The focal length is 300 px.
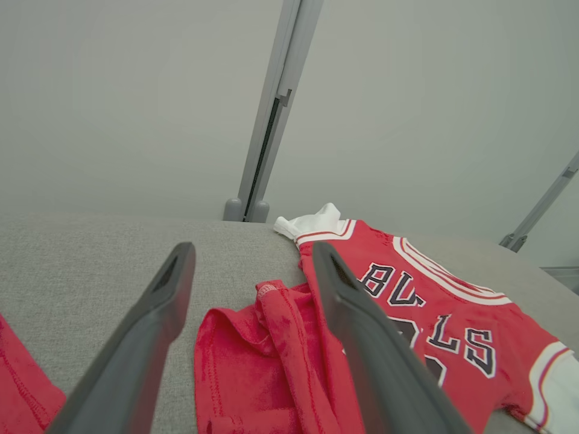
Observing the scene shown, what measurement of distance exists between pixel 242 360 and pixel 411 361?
0.550 feet

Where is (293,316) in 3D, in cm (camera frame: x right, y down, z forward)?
(0.3, 7.4, 21.5)

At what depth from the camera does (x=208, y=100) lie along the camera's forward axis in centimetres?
56.5

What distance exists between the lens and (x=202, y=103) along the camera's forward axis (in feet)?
1.847

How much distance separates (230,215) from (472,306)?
522 millimetres

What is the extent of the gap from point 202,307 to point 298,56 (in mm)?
524

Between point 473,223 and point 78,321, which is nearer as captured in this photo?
point 78,321

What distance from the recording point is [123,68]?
486mm

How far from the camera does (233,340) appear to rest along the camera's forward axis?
21.1cm

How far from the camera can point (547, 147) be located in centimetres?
90.1

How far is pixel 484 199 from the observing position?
94.8 centimetres

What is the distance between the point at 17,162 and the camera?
1.625ft

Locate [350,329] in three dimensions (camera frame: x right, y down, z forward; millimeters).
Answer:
(15, 28, 74)

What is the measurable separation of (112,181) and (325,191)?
1.628 feet

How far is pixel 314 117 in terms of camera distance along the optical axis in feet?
2.148

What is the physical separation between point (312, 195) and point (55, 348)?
2.115 feet

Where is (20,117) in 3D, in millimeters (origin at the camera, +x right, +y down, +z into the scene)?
(-469, -177, 462)

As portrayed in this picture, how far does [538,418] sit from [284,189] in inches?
23.11

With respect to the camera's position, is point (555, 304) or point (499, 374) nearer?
point (499, 374)

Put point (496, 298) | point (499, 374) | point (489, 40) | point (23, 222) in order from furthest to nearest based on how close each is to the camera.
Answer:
point (489, 40)
point (496, 298)
point (23, 222)
point (499, 374)

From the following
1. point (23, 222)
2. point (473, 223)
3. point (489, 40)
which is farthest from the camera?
point (473, 223)

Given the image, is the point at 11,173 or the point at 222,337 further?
the point at 11,173

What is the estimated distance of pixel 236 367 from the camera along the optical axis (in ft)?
0.645
